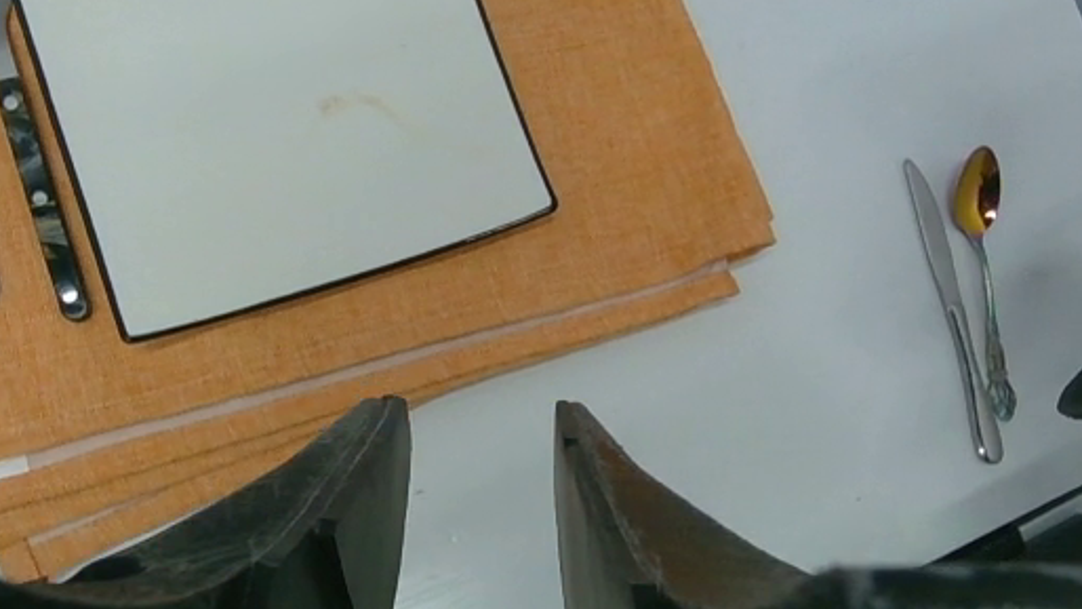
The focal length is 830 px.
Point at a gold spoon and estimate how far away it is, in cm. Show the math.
Location: (979, 182)
Opposite edges: (973, 153), (991, 403)
Size in pixels = sqrt((991 - 973)^2 + (403 - 153)^2) = 251 px
Actual size ≈ 15.1 cm
Distance = focal length * actual size / size in pixels = 830 * 15.1 / 251 = 49.9 cm
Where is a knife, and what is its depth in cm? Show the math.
Location: (988, 445)
Opposite edges: (918, 168), (993, 463)
Size in pixels = sqrt((993 - 918)^2 + (463 - 168)^2) = 304 px
Actual size ≈ 18.3 cm
Distance = focal length * actual size / size in pixels = 830 * 18.3 / 304 = 50.0 cm
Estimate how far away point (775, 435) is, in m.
0.459
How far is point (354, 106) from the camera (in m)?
0.414
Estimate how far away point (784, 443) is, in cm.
45.9
